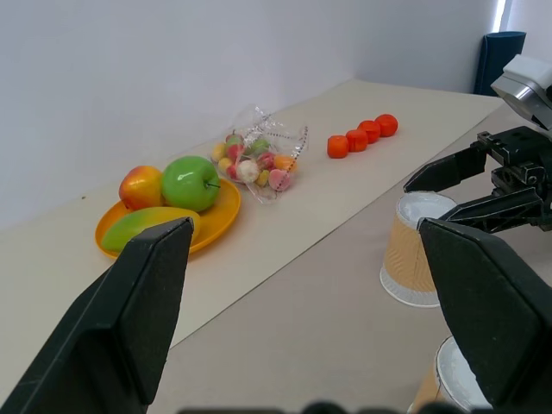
distant one of the spot at pixel (314, 153), the spot at pixel (308, 193):
The spot at pixel (314, 153).
depth at the spot at pixel (355, 163):
54.7 centimeters.
the spot at pixel (399, 175) camera distance:
49.6 centimeters.
camera-to-spot at pixel (239, 289) distance:
34.9 centimeters.
which farther the spot at pixel (374, 240) or the spot at pixel (509, 394):
The spot at pixel (374, 240).
